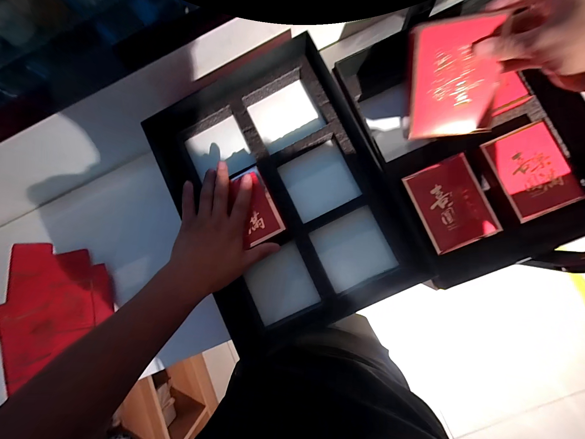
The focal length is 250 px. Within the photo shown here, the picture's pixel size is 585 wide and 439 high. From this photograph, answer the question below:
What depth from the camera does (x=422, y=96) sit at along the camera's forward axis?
0.995ft

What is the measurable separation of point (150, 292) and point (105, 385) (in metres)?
0.080

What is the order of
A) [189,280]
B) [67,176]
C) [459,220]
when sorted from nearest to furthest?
[189,280], [459,220], [67,176]

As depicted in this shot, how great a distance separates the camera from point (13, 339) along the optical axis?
1.574 feet

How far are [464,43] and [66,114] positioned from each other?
1.657 ft

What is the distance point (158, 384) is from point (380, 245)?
3.942ft

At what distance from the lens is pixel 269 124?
392mm

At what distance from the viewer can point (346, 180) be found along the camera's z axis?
1.200 feet

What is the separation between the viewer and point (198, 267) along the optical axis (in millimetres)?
281

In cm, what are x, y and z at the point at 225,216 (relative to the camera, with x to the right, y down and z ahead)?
(-8.6, -0.3, 32.4)

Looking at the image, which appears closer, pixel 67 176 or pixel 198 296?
pixel 198 296

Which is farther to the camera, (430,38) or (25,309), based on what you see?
(25,309)

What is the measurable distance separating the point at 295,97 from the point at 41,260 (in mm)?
560

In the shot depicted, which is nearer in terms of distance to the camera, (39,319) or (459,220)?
(459,220)

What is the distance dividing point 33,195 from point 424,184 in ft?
2.176

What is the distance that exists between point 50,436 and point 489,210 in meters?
0.505

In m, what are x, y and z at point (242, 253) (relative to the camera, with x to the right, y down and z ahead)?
(-0.063, 0.043, 0.319)

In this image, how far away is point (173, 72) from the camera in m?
0.372

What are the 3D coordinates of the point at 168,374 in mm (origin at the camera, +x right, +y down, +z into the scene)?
(-547, 682, 1121)

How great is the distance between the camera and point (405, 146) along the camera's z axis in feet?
1.387

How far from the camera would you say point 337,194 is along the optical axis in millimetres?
364

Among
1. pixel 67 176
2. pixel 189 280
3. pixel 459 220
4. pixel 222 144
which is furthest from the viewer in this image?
pixel 67 176

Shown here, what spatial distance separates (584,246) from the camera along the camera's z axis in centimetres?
29.7
